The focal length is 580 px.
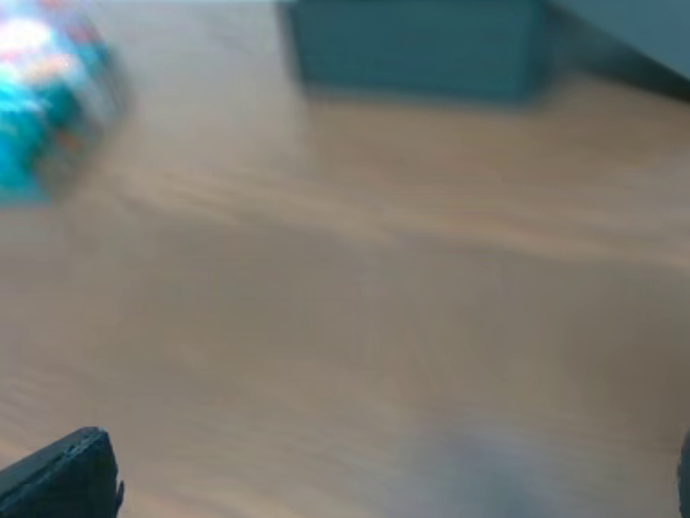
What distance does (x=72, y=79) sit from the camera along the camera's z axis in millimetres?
485

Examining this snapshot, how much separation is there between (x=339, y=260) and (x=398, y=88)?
179mm

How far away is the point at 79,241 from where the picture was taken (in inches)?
14.81

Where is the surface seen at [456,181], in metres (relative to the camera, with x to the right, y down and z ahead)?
(0.072, -0.049, 0.369)

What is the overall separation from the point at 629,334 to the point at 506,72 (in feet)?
0.717

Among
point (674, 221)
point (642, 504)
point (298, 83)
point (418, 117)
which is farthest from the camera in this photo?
point (298, 83)

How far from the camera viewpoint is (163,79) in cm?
52.2

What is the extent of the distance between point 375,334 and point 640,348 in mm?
127

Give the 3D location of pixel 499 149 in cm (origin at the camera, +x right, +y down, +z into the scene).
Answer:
(10.5, -7.4, 38.8)

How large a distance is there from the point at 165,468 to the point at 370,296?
0.416ft

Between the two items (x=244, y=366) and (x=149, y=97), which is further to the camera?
(x=149, y=97)

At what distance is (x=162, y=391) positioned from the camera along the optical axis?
0.939 feet

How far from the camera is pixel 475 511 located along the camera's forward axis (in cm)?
22.4

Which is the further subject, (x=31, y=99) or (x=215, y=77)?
(x=215, y=77)

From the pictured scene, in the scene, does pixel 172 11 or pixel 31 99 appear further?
pixel 172 11

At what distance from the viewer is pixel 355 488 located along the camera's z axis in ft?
0.780

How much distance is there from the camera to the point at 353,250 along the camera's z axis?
1.108 ft

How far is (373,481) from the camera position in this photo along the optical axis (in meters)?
0.239

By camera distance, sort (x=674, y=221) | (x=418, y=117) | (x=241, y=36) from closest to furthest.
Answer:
(x=674, y=221)
(x=418, y=117)
(x=241, y=36)

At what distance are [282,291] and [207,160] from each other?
14.8 centimetres

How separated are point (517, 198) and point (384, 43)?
0.528ft

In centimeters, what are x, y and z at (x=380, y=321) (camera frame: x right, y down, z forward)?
(1.9, 3.2, 29.7)

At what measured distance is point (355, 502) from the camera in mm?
234
